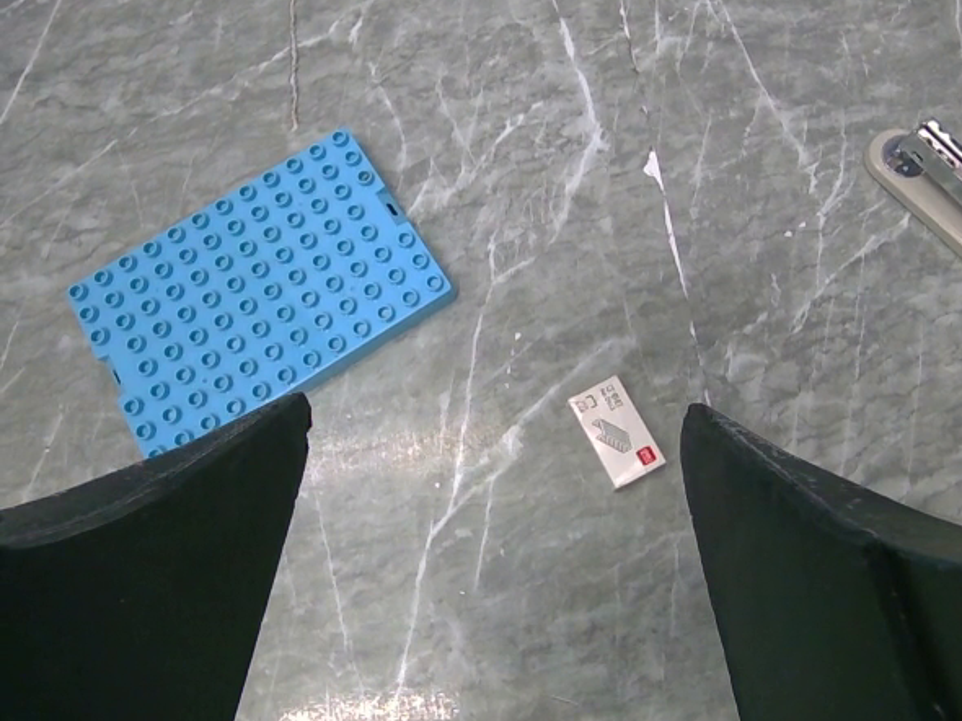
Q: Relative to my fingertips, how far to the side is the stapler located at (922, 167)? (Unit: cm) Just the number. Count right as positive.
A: 23.8
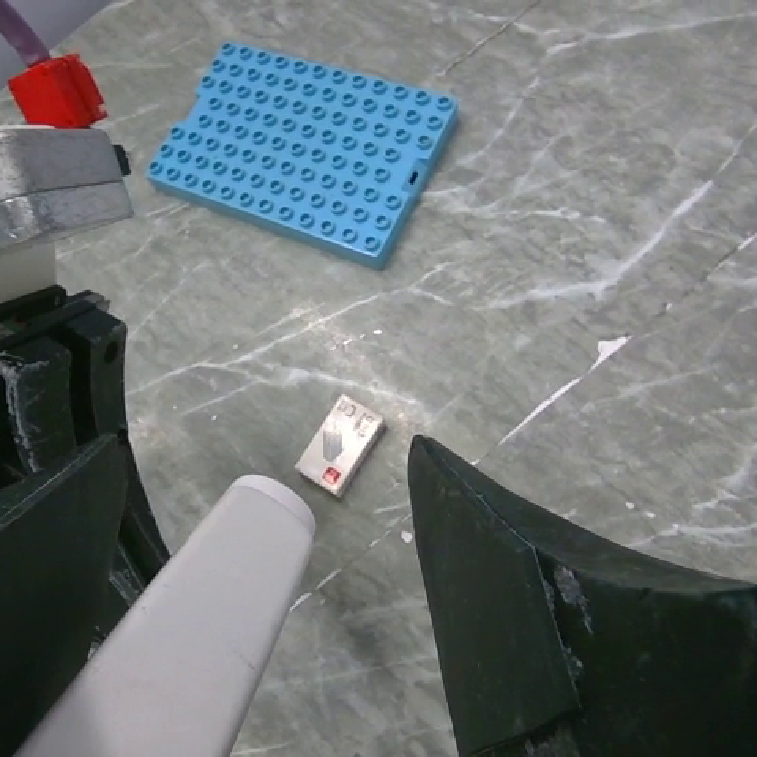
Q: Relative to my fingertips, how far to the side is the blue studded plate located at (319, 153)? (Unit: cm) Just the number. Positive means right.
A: 2.5
